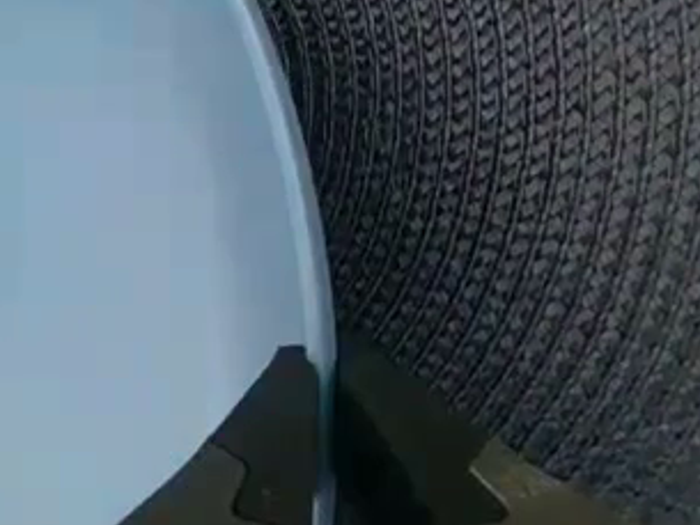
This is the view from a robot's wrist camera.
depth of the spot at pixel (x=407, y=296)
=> That's 6.3 in.
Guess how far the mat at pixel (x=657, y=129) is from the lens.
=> Roughly 5.5 in from the viewpoint.
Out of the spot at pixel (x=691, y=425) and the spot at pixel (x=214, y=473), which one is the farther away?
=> The spot at pixel (x=691, y=425), I'd say.
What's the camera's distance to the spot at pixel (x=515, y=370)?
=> Close to 5.9 in.
